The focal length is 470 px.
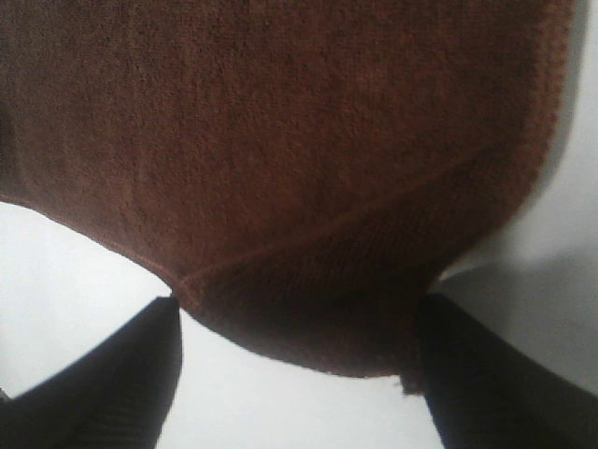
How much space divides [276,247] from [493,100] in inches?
2.62

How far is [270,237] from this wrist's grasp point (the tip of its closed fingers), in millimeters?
27

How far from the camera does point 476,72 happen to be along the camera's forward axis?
3.63 inches

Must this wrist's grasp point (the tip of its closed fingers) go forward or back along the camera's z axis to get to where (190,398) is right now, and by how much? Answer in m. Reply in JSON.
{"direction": "forward", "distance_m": 0.079}

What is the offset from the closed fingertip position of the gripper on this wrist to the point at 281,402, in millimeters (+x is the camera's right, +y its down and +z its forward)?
(-6, 37, 45)

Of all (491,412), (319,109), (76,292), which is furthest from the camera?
(76,292)

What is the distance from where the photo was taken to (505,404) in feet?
0.262

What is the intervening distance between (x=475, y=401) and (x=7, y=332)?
30.5cm

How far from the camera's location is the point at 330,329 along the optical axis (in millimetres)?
121

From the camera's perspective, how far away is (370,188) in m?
0.112

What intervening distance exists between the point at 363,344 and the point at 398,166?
1.78 inches

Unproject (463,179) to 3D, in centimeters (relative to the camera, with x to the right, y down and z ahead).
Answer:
(3.5, -0.6, 10.0)

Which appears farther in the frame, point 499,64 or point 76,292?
point 76,292

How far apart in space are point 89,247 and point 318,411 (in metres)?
0.128

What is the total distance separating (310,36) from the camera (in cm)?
11.0

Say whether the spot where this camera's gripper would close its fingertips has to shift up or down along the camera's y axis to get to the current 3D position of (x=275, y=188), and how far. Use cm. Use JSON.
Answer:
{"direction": "up", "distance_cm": 3.7}

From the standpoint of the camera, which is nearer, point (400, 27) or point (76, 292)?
point (400, 27)

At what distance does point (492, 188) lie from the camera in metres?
0.098

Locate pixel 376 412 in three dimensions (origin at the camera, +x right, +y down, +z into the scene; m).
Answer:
(0.023, 0.062, 0.142)

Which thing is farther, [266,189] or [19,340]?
[19,340]

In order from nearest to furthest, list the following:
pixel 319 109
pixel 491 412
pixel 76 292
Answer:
pixel 491 412 < pixel 319 109 < pixel 76 292

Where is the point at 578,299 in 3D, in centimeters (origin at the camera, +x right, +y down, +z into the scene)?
(6.1, 2.0, 10.3)

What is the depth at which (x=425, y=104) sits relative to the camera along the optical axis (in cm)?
9.9

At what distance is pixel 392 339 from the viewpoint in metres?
0.115

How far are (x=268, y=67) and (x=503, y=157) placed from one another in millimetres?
61

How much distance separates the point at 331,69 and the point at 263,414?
0.418ft

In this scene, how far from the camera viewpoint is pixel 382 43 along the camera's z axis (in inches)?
3.94
